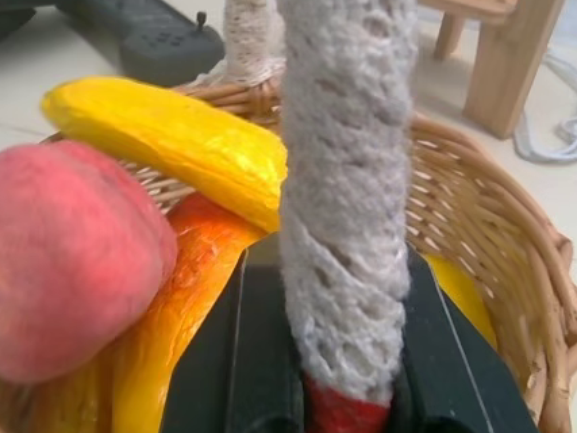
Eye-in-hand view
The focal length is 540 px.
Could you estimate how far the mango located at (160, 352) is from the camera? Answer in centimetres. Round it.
16 centimetres

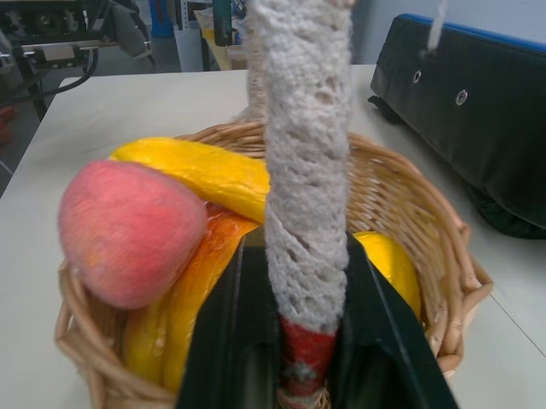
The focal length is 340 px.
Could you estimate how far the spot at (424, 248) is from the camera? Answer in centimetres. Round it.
19 centimetres

